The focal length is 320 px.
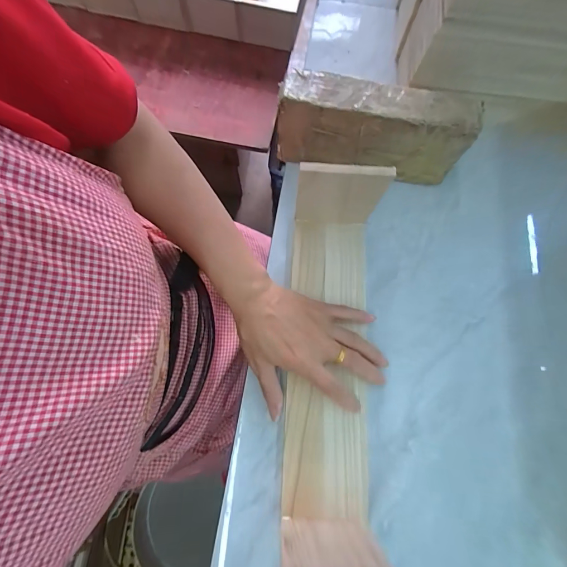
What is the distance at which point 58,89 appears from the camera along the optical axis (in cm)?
19.4

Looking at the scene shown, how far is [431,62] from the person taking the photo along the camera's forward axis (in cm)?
36.0

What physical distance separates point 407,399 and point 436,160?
27.4cm

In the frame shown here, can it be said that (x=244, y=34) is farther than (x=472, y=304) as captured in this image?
Yes

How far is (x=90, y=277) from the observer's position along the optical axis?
0.18 metres

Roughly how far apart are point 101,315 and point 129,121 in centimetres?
15.1

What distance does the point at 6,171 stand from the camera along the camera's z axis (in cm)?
15.3

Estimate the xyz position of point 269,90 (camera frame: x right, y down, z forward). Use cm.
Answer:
(-3.2, -43.8, 73.0)

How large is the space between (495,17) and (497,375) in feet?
1.18

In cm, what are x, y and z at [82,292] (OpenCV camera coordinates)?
(-11.1, 0.5, 17.8)

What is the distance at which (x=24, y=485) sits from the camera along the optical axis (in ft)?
0.53

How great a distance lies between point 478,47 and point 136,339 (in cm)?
42.3

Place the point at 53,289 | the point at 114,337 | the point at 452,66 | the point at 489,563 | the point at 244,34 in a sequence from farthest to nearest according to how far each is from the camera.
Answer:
the point at 244,34 > the point at 452,66 > the point at 489,563 > the point at 114,337 > the point at 53,289

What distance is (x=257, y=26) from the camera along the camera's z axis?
738 millimetres

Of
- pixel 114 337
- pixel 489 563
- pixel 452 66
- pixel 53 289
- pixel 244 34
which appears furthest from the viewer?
pixel 244 34

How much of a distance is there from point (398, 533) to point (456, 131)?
40.9 cm

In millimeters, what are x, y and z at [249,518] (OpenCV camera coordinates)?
(-34, 239, 328)

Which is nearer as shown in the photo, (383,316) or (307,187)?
(307,187)

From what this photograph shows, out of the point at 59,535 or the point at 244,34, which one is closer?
the point at 59,535

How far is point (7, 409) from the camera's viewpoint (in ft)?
0.52

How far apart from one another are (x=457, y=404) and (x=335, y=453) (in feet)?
0.48

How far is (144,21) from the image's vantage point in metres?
0.78

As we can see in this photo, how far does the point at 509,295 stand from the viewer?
0.39 m
